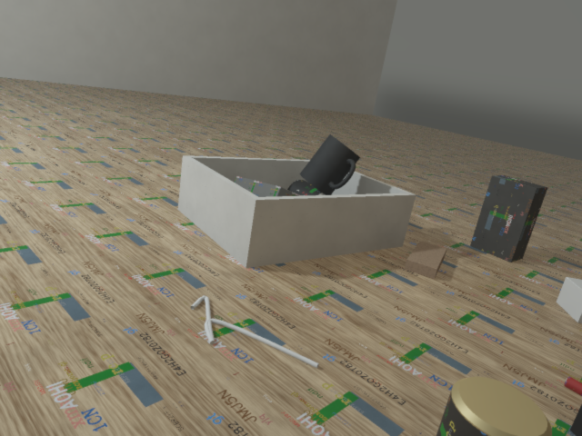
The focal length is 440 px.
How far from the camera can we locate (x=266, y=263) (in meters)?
0.756

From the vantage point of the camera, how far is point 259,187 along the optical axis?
0.869 meters

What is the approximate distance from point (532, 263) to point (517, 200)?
0.159 meters

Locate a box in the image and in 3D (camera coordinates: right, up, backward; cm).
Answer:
(426,260), at (26.1, -8.2, -84.8)

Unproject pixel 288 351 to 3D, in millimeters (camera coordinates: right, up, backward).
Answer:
(-3, -159, -522)

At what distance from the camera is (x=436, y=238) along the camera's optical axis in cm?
107.0

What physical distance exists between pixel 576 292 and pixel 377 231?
361mm

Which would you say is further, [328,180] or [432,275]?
[328,180]

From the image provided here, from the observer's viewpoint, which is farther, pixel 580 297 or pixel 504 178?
pixel 504 178

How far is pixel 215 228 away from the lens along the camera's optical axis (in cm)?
81.4

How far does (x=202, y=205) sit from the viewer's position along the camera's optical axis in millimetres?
856

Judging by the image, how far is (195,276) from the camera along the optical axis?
67.4 cm

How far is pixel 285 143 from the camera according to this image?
7.080 feet

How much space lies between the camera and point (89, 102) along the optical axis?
7.882ft

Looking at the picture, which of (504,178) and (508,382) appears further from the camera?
(504,178)

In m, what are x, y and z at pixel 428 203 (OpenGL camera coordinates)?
(0.443, 0.045, -1.411)

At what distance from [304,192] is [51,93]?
2134mm

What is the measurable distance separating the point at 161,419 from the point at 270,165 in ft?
2.345

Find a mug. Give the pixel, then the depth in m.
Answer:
[330, 166], 0.927 m
